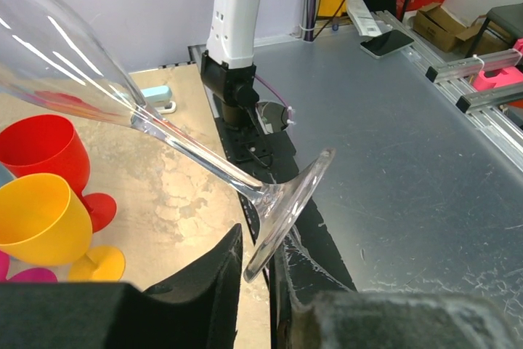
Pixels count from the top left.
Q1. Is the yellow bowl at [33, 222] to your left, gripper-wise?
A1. Yes

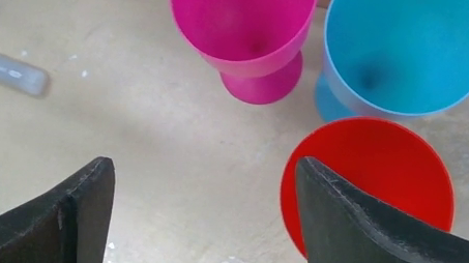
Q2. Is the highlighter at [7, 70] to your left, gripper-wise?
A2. Yes

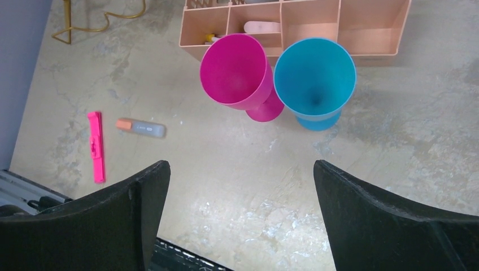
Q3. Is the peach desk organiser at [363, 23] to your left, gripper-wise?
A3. No

